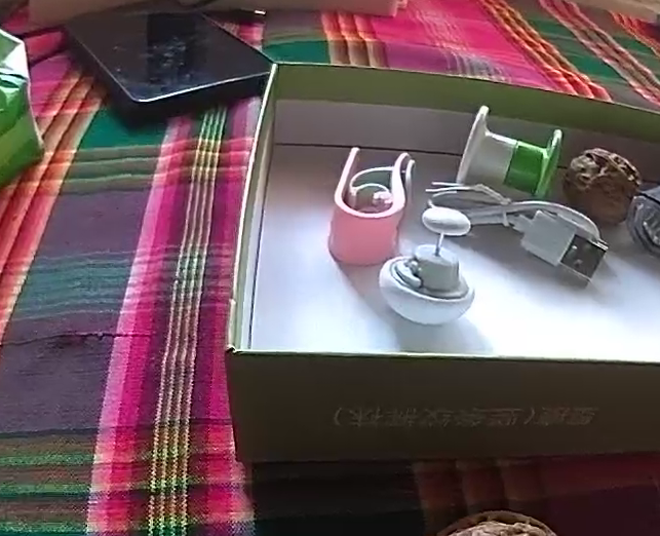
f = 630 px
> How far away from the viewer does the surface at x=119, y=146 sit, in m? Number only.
0.25
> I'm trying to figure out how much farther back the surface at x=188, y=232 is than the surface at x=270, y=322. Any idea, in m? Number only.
0.04
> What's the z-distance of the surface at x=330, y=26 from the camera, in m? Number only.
0.37
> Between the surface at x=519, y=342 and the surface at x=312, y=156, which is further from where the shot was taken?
surface at x=312, y=156
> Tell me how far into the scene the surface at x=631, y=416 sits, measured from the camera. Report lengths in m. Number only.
0.13
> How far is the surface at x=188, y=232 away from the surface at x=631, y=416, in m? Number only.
0.15
